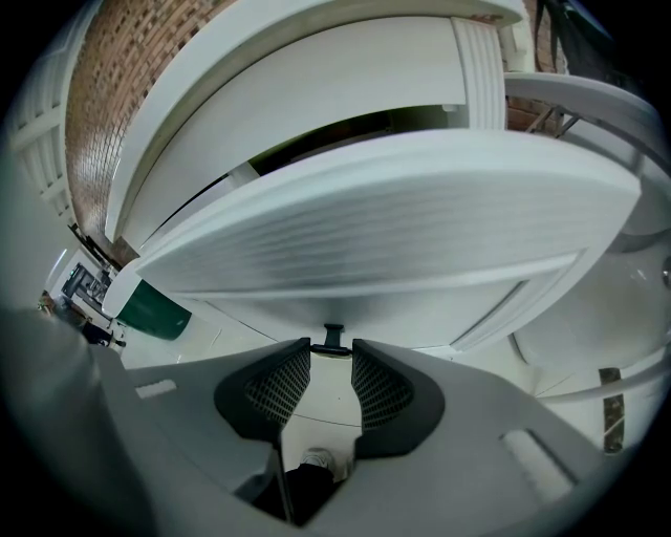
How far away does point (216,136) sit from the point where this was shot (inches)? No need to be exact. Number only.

5

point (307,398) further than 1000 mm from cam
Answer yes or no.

No.

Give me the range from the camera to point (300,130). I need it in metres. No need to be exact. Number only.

0.14

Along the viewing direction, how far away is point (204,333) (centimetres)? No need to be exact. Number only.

89

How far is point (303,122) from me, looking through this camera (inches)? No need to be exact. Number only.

5

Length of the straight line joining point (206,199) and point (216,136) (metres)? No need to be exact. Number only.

0.11

